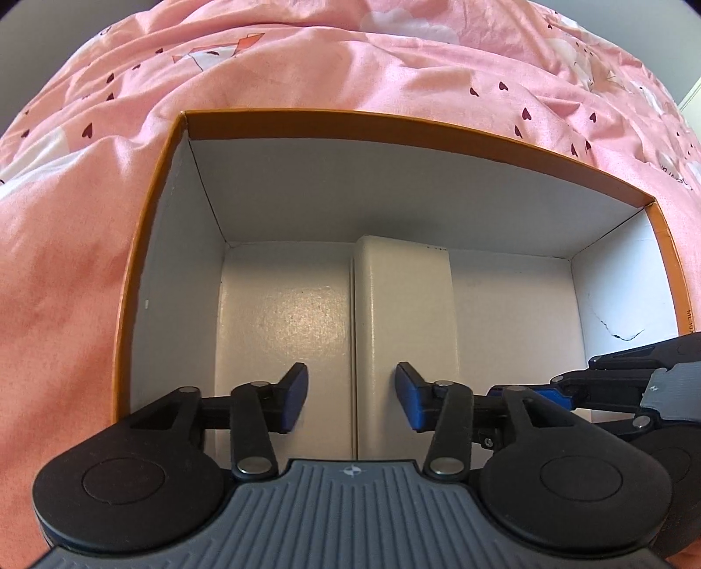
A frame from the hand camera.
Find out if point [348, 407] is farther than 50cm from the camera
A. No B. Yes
A.
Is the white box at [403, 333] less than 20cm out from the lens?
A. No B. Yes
B.
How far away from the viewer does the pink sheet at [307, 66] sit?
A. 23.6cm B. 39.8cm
A.
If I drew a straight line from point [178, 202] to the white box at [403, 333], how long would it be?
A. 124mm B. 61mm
A.
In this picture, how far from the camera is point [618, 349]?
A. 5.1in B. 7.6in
B.
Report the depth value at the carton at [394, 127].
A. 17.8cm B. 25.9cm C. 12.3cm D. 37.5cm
C.
